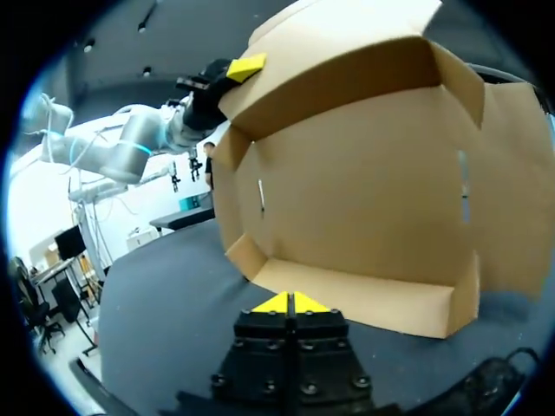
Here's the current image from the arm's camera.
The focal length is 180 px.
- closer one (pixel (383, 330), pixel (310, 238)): pixel (383, 330)
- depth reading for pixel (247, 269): 20 cm
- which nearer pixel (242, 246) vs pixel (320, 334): pixel (320, 334)
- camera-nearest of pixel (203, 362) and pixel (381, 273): pixel (203, 362)
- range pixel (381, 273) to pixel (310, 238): 8 cm
